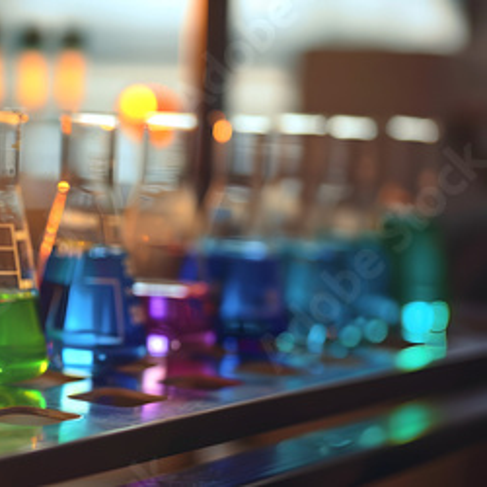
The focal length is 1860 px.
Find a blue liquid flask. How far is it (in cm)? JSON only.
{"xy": [88, 256], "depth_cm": 99.8}
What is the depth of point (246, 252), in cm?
112.7
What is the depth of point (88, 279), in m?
0.988
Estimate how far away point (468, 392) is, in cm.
114.2
